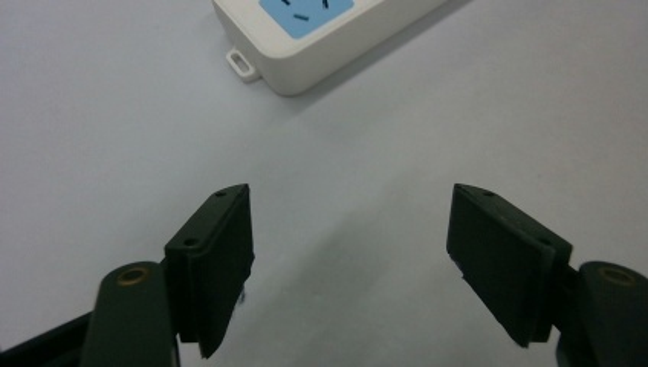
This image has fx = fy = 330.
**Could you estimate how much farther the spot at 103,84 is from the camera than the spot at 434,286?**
55 millimetres.

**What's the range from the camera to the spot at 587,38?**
175 millimetres.

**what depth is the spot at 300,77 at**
158 millimetres.

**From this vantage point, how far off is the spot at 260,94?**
175 millimetres.

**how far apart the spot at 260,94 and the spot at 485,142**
115 millimetres.

